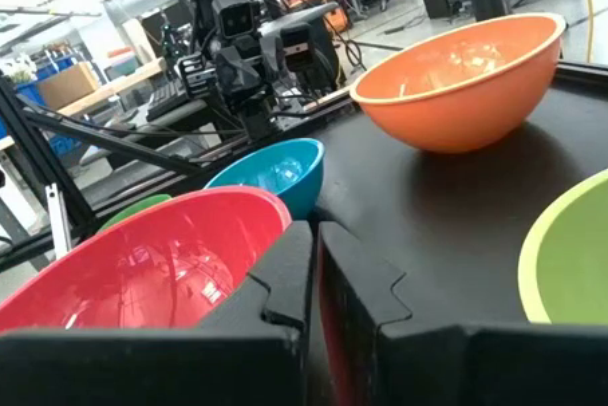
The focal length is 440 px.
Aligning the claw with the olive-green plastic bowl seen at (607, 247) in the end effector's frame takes 0.133 metres to the right and 0.040 metres down.
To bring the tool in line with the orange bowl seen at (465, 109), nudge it right.
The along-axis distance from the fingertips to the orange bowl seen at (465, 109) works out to 0.265 metres.
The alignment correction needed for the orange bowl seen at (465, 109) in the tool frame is 0.158 metres to the right and 0.027 metres down.
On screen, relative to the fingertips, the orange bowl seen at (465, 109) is higher.
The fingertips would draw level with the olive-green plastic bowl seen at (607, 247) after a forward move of 0.062 metres.
